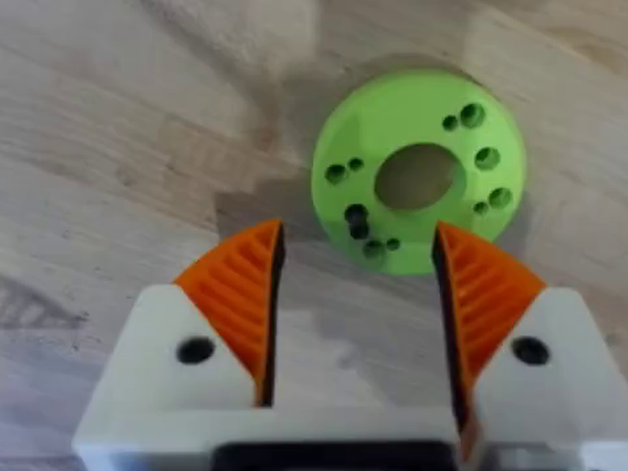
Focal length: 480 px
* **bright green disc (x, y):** 418,170
